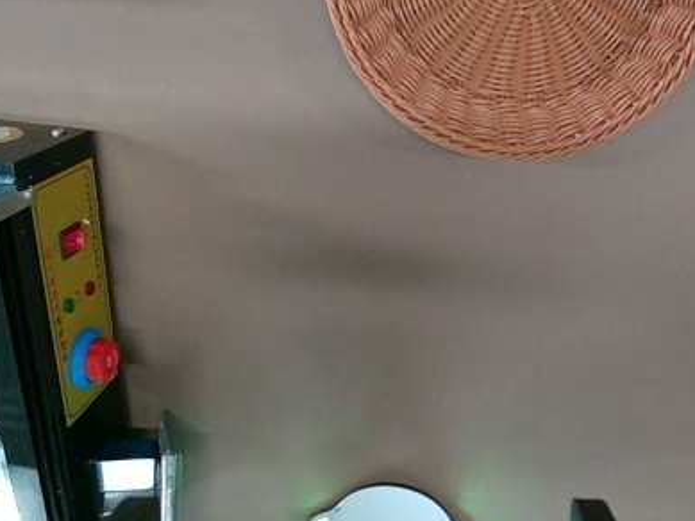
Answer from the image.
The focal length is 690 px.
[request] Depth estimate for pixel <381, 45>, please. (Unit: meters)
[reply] 0.551 m
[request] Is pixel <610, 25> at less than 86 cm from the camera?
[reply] Yes
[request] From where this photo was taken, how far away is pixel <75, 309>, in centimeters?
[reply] 66.2 cm
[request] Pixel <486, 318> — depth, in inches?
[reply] 25.9 in
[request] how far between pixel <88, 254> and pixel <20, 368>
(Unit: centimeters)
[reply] 11.7 cm
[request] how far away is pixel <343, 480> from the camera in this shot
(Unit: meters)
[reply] 0.772 m
